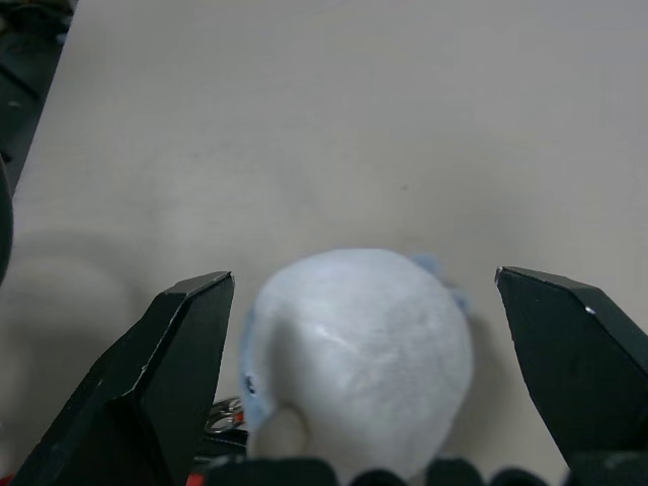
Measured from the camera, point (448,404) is 5 in away.
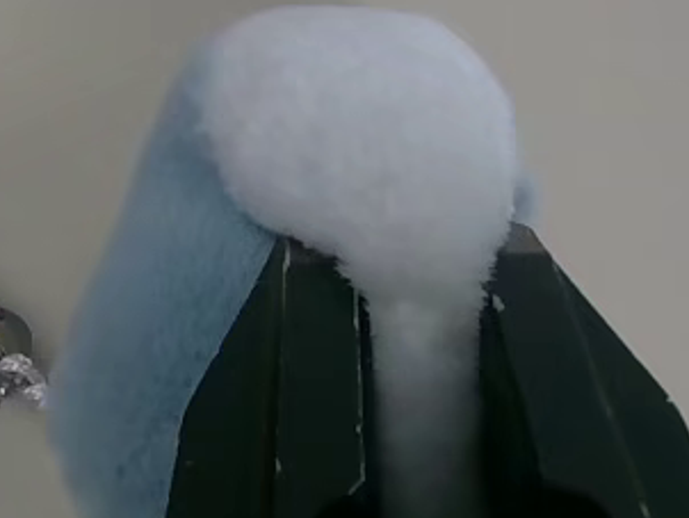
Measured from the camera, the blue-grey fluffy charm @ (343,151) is 3 in away.
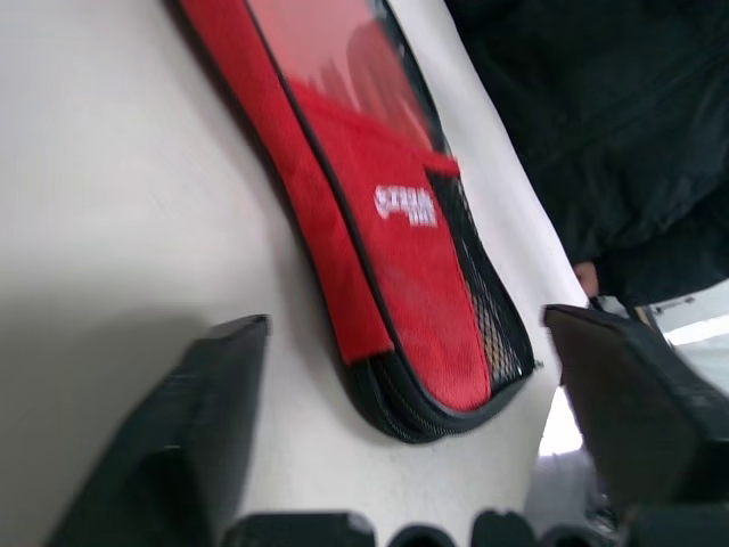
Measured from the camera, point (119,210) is 4 in away.
